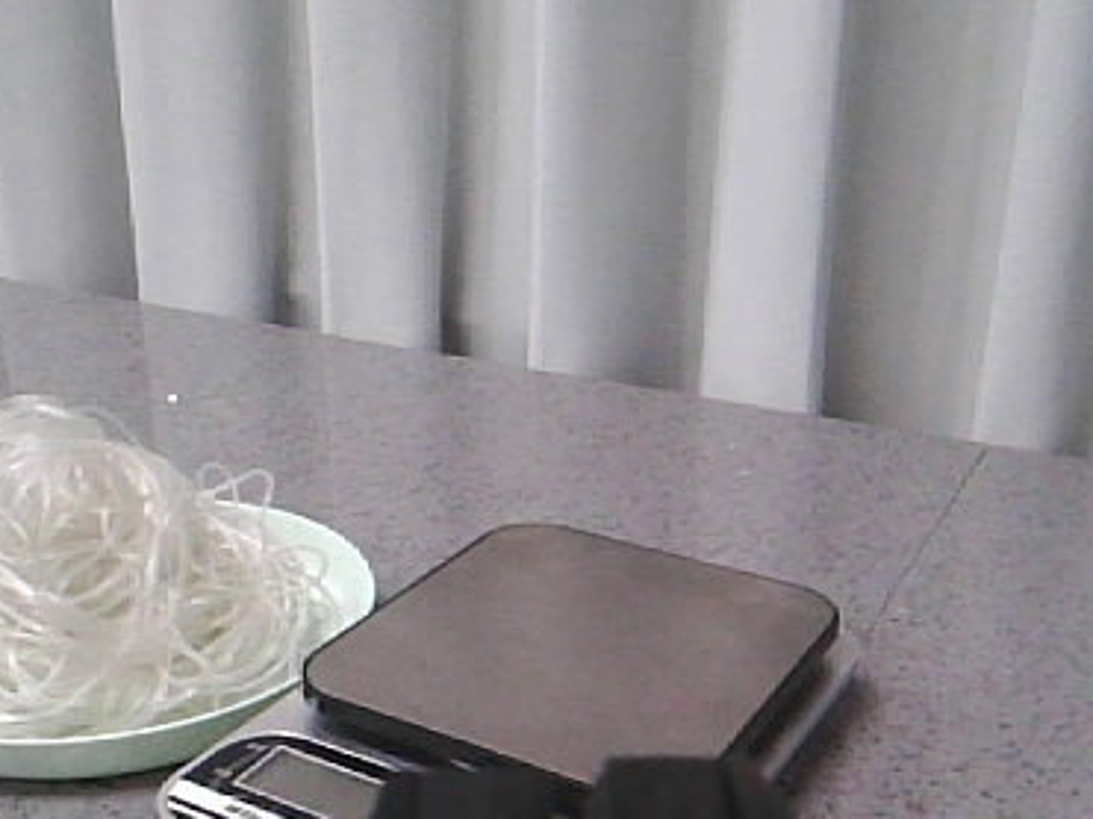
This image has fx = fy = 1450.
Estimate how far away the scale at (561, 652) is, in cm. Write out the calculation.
True size ≈ 22.3 cm
Edges: (170, 781), (833, 604)
Apparent size = sqrt((833 - 170)^2 + (781 - 604)^2) = 686 px
Distance = focal length * true size / apparent size = 1450 * 22.3 / 686 = 47.1 cm
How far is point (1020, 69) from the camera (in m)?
0.696
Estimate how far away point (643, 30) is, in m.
0.786
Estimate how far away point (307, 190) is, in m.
0.931
